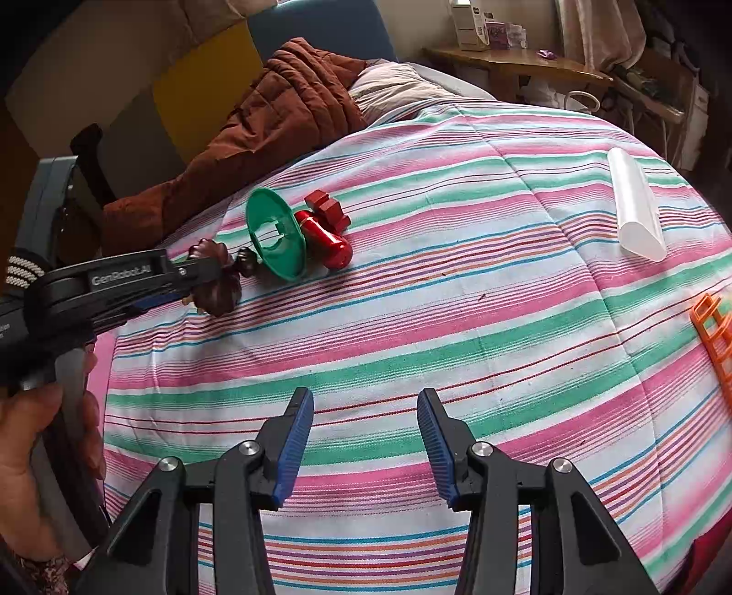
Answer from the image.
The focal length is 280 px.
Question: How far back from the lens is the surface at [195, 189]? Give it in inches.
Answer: 12

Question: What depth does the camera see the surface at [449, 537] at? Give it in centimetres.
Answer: 10

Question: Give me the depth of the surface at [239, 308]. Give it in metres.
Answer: 0.22

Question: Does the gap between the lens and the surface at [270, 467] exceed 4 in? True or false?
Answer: False

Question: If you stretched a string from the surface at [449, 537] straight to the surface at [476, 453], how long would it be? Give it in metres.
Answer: 0.07

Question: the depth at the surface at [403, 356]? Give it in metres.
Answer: 0.16

